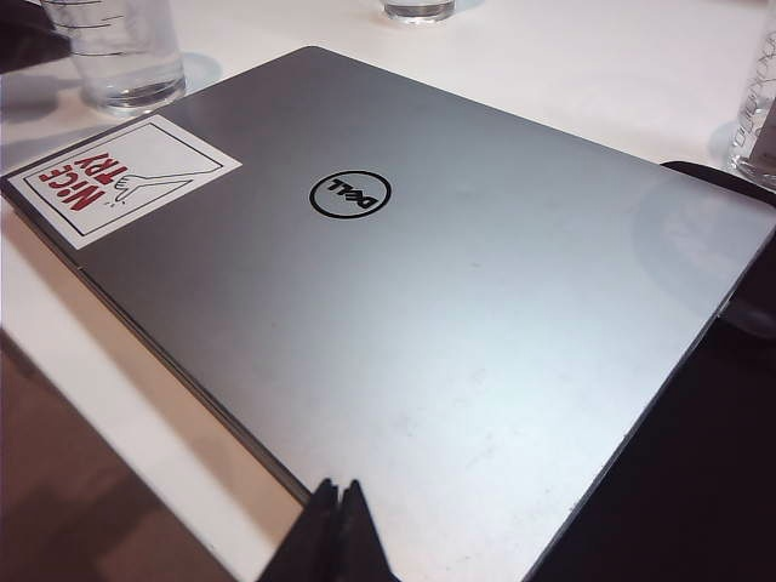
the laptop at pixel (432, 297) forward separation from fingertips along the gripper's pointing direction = 4.7 in
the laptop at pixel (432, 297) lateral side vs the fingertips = Right
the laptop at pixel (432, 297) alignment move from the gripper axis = Right: 0.8 in and down: 1.3 in
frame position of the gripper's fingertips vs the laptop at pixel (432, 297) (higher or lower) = Lower
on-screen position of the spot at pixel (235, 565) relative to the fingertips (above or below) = Below
